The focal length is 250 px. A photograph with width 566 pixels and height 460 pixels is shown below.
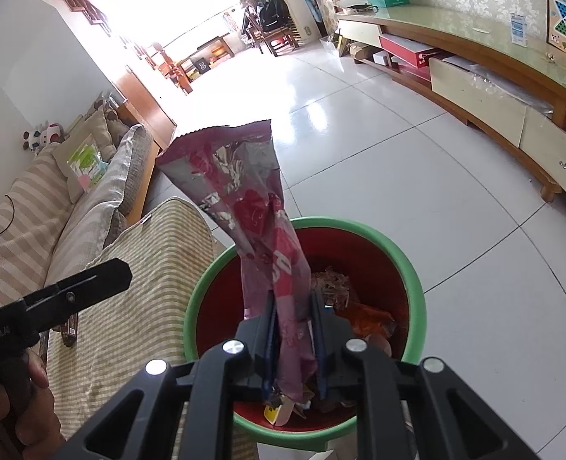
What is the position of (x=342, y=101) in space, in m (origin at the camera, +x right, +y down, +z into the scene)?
(0.308, -0.682, 1.206)

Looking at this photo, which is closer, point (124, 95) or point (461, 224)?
point (461, 224)

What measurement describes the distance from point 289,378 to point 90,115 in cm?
193.2

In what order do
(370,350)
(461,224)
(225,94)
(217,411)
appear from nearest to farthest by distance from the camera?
(217,411), (370,350), (461,224), (225,94)

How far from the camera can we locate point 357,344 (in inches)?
3.00

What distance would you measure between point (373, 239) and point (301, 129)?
3.535 ft

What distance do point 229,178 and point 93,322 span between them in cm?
42.3

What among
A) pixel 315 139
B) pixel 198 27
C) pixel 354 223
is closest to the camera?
pixel 354 223

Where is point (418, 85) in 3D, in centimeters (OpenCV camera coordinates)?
(62.6, -68.1, 92.8)

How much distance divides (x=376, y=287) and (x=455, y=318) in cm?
38.4

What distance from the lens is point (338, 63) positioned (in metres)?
1.566

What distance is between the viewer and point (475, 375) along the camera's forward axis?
0.385m

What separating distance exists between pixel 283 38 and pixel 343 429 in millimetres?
3052

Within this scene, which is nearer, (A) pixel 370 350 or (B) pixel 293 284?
(A) pixel 370 350

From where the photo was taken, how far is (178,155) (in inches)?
4.44

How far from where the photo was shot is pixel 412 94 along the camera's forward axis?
1.016 meters

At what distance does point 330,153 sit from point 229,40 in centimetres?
386.9

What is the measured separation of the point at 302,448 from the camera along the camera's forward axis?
160 mm

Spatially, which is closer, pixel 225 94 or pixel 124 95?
pixel 124 95

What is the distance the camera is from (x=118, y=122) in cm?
136.9

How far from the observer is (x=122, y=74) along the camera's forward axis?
1.507m

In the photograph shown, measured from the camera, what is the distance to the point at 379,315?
30.0cm

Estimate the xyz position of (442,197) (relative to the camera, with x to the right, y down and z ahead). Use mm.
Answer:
(493, -104, 676)
